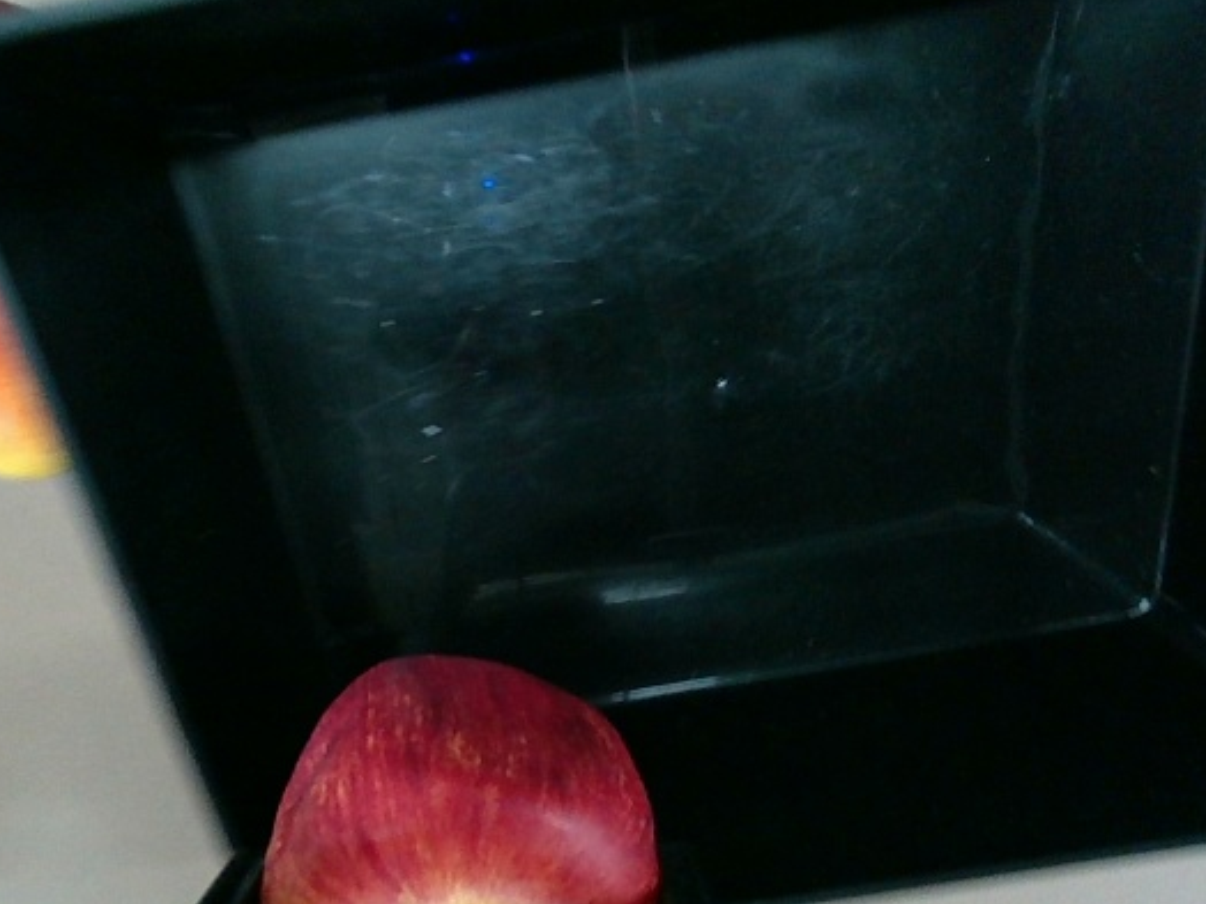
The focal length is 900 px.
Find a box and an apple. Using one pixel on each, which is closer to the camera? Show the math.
Box: at (749, 364), depth ≈ 28.3 cm
Apple: at (461, 889), depth ≈ 12.8 cm
Comparison: 12.8 < 28.3
Closer to the camera: apple
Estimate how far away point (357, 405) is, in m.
0.286
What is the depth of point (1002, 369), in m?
0.286
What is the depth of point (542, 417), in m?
0.289
